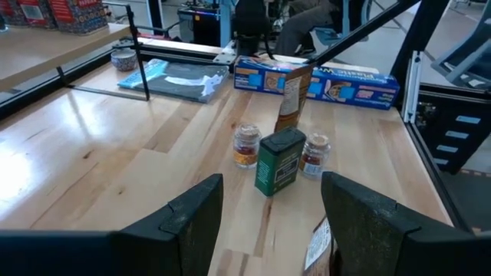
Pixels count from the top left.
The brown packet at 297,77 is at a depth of 39cm.
